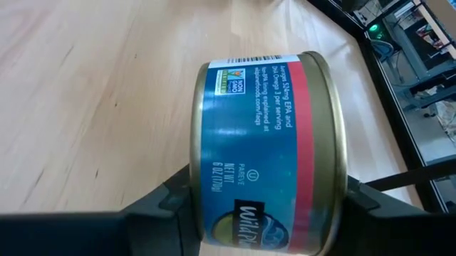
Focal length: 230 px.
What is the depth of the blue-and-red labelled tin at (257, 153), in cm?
7.4
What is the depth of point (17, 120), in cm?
12.0
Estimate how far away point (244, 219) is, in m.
0.08
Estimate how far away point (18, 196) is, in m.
0.11
